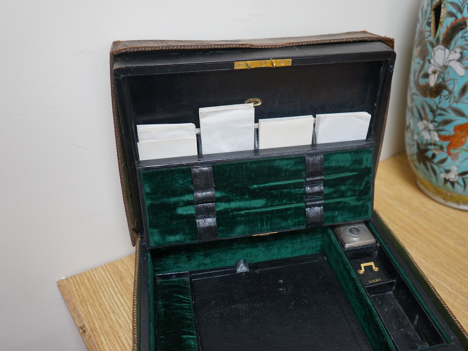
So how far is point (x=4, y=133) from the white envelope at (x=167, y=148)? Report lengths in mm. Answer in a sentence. Point (x=4, y=133) and the white envelope at (x=167, y=148) are 173 millimetres apart.
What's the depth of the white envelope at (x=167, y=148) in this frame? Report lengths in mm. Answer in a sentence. Relative to the camera, the white envelope at (x=167, y=148) sits at a depth of 563 millimetres.
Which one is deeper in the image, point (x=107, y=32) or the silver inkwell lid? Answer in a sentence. Given the silver inkwell lid and point (x=107, y=32), the farther one from the lens is the silver inkwell lid.
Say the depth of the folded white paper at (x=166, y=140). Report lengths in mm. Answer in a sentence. The z-distance from the camera to the folded white paper at (x=166, y=140) is 557 millimetres.
